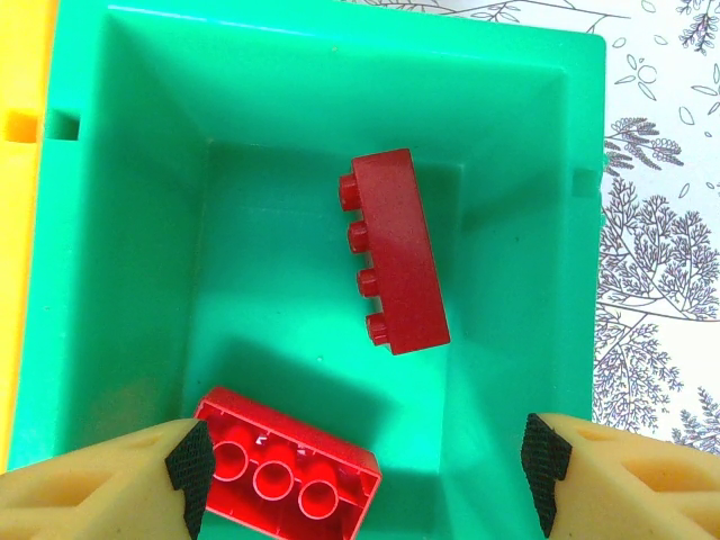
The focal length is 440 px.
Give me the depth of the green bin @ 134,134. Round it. Looks like 4 in.
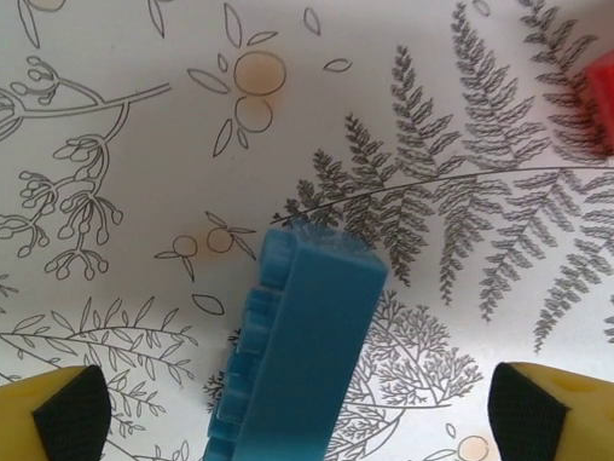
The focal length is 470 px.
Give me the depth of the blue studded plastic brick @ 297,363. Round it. Looks like 4 in.
